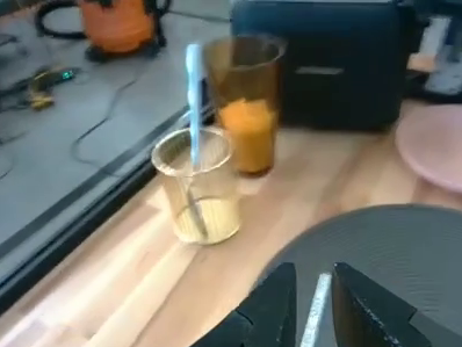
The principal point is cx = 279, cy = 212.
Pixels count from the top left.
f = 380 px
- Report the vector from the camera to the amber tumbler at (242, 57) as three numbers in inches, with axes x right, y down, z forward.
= -1.7, -7.2, 17.3
